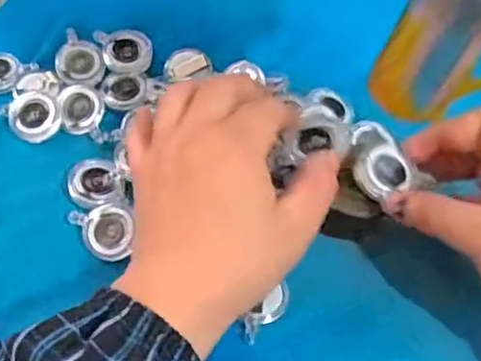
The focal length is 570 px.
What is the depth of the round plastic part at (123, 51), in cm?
37.1
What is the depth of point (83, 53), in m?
0.37
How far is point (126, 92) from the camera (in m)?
0.36
